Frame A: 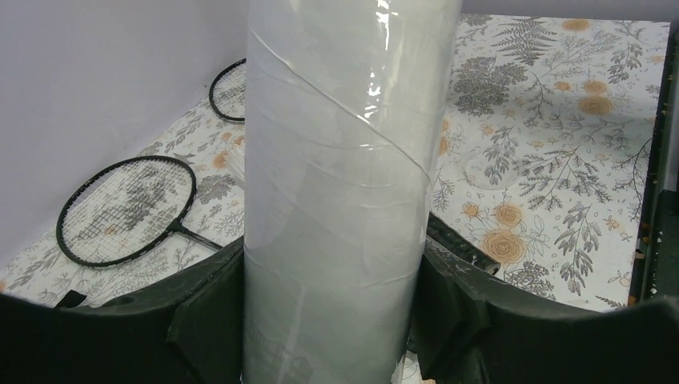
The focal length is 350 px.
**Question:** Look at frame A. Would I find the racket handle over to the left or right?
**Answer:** Left

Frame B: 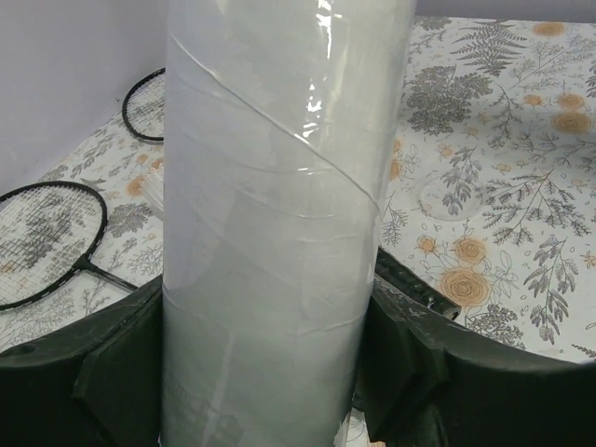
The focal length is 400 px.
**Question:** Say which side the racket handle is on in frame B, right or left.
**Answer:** Left

